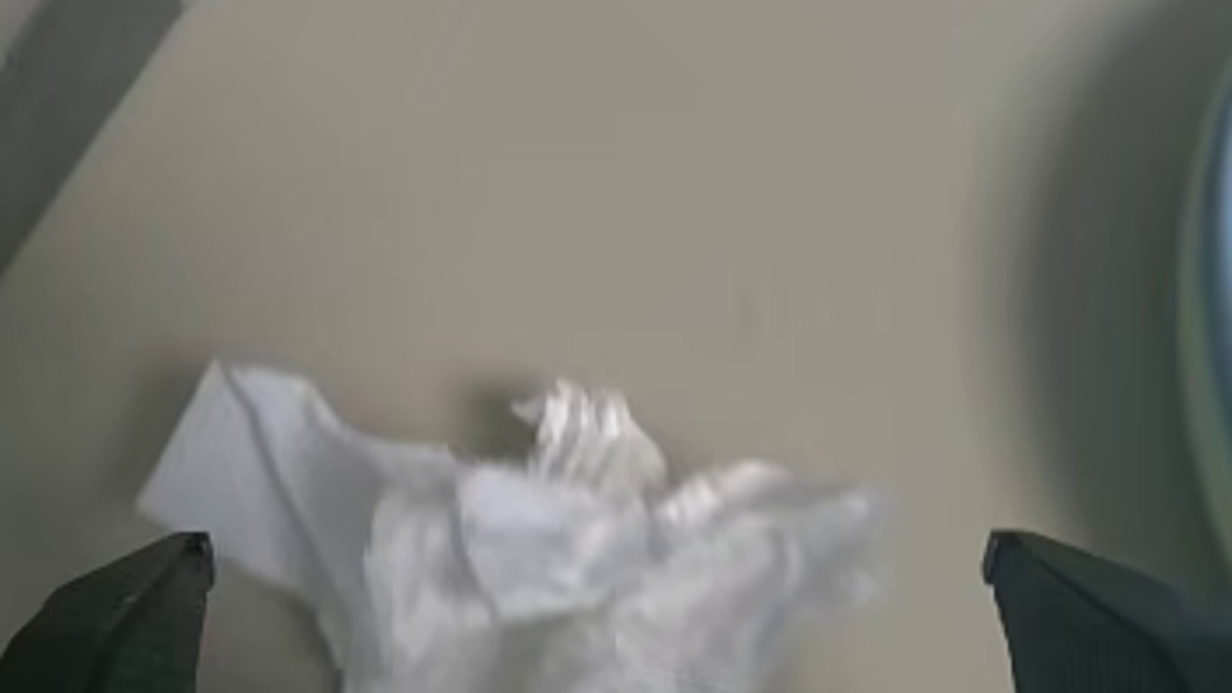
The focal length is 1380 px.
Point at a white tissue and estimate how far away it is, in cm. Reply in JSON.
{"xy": [593, 614], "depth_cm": 17.3}
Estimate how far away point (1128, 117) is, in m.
0.210
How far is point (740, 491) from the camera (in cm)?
18.1
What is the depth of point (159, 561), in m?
0.117
